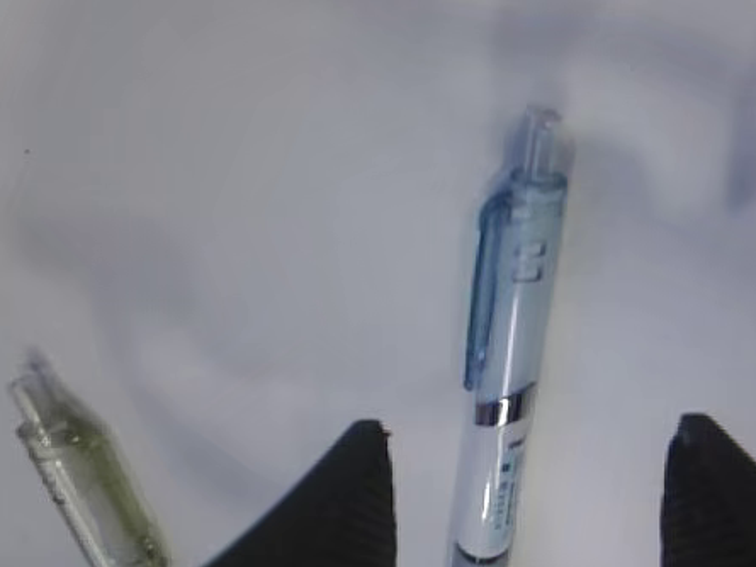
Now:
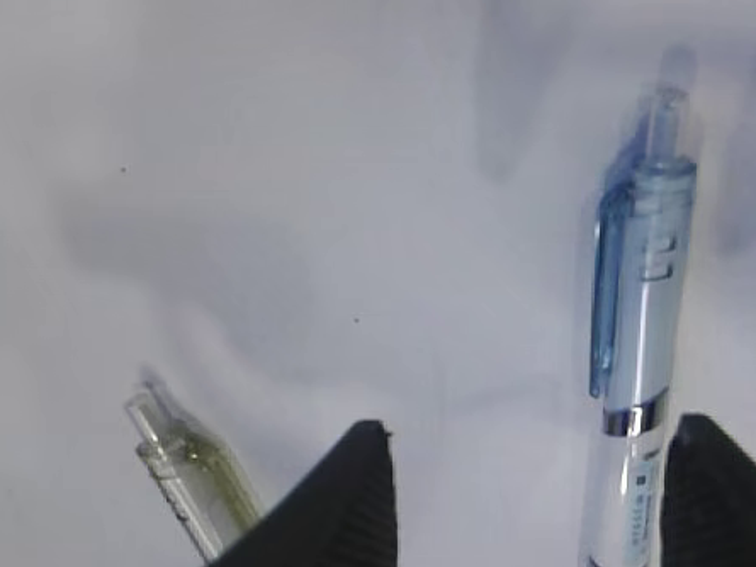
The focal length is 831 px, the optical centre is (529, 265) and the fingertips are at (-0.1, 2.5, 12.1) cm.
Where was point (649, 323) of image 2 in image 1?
[520, 321]
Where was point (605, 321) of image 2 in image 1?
[482, 319]
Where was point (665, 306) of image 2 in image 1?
[534, 306]
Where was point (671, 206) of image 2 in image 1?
[544, 215]
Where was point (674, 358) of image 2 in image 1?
[542, 354]
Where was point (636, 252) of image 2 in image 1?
[510, 255]
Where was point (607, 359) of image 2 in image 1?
[481, 354]
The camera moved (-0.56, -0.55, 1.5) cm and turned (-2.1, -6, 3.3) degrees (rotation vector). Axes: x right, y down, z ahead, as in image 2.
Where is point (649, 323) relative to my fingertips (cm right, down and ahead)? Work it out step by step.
Match in image 1: (520, 321)
Lens distortion: small
Without the rotation = (520, 321) rotated by (2.1, 6, -3.3) degrees = (610, 289)
Parallax in x = 610 - 649 = -39 px
Pixels from centre = 610 - 529 = 81 px
Depth = (focal length * move right - pixels from centre * move ahead) / parallax = (831 * (-0.56) - 81 * 1.5) / (-39) = (-465.36 - 121.5) / (-39) = -586.86 / (-39) = 15.0 cm
Right of the camera = (x - centre x) * depth / focal length = (649 - 529) * 15.0 / 831 = 2.2 cm
Down from the camera = (y - centre y) * depth / focal length = (323 - 265) * 15.0 / 831 = 1.0 cm
Offset = (right, down, depth) - fingertips = (2.2, 1.0, 15.0) - (-0.1, 2.5, 12.1) = (2.3, -1.5, 2.9) cm
Between the fingers? no
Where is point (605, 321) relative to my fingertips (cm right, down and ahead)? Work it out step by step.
Match in image 1: (482, 319)
Lens distortion: small
Without the rotation = (482, 319) rotated by (2.1, 6, -3.3) degrees = (571, 289)
Parallax in x = 571 - 605 = -34 px
Pixels from centre = 571 - 529 = 42 px
Depth = (focal length * move right - pixels from centre * move ahead) / parallax = (831 * (-0.56) - 42 * 1.5) / (-34) = (-465.36 - 63) / (-34) = -528.36 / (-34) = 15.5 cm
Right of the camera = (x - centre x) * depth / focal length = (605 - 529) * 15.5 / 831 = 1.4 cm
Down from the camera = (y - centre y) * depth / focal length = (321 - 265) * 15.5 / 831 = 1.0 cm
Offset = (right, down, depth) - fingertips = (1.4, 1.0, 15.5) - (-0.1, 2.5, 12.1) = (1.5, -1.5, 3.4) cm
Between the fingers? no
